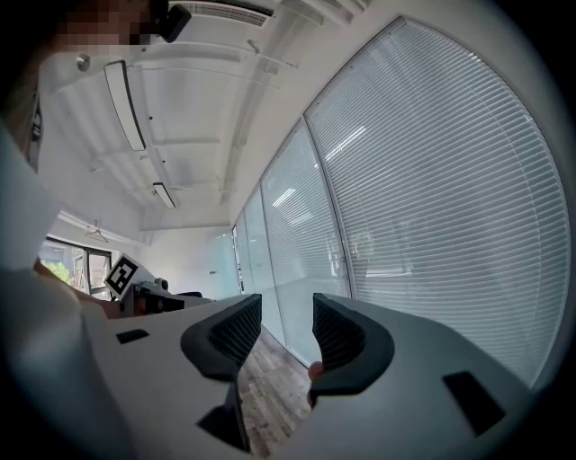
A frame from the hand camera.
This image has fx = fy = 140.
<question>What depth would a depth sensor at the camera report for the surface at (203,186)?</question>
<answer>About 3.53 metres.</answer>
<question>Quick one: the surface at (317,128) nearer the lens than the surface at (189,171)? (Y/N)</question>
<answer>Y.</answer>
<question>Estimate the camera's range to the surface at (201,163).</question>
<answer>About 2.71 metres.</answer>
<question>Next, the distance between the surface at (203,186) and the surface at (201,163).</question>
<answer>About 0.97 metres.</answer>
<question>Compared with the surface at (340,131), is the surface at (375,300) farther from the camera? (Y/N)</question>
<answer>N.</answer>
